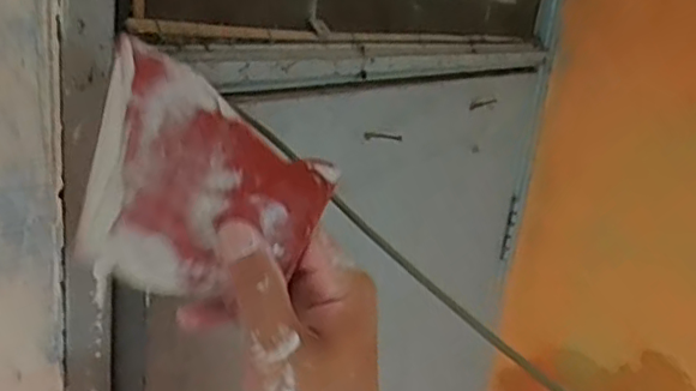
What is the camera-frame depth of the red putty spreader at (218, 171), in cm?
32.3
